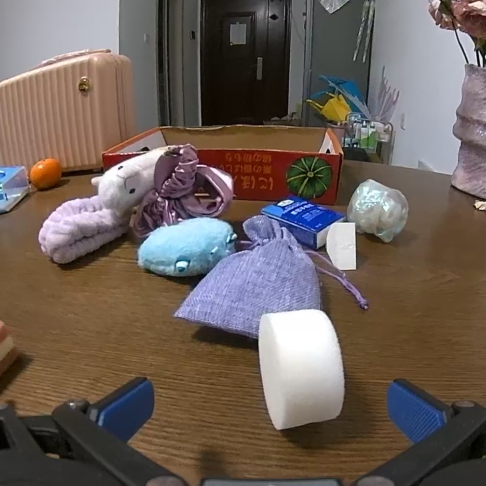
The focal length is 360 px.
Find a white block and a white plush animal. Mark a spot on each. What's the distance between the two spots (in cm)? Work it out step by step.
White block: pixel (343, 245), depth ≈ 32.4 cm
White plush animal: pixel (130, 180), depth ≈ 31.5 cm
Offset across the image ≈ 21.1 cm
Depth offset = 32.4 - 31.5 = 0.9 cm
Total distance = sqrt(offset across the image^2 + depth offset^2) = sqrt(21.1^2 + 0.9^2) = 21.1 cm
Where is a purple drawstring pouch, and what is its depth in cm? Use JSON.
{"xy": [257, 281], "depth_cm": 24.3}
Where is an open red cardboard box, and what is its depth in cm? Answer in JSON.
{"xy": [262, 170], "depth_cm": 43.9}
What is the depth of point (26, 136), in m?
0.55
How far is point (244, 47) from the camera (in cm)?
386.7
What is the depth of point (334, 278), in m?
0.31
